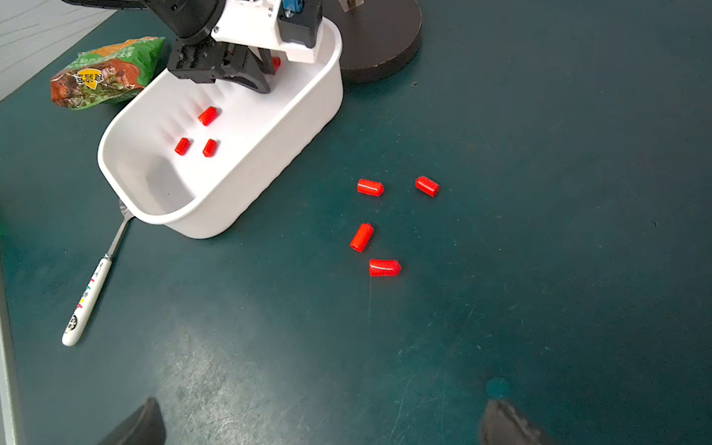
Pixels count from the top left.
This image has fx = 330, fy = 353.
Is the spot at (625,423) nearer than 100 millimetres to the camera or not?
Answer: No.
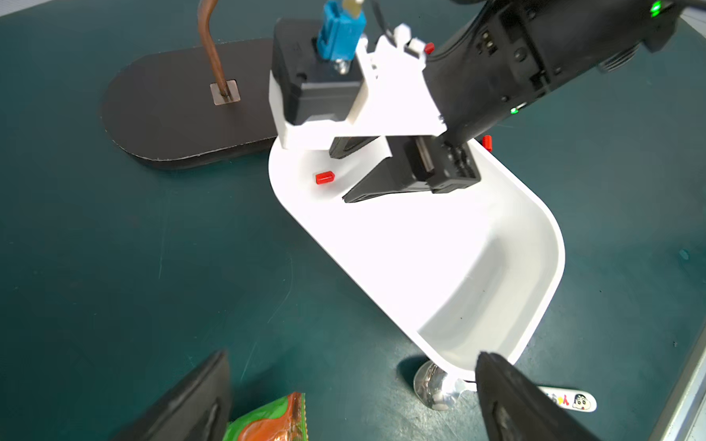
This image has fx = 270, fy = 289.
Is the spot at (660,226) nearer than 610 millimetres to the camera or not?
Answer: Yes.
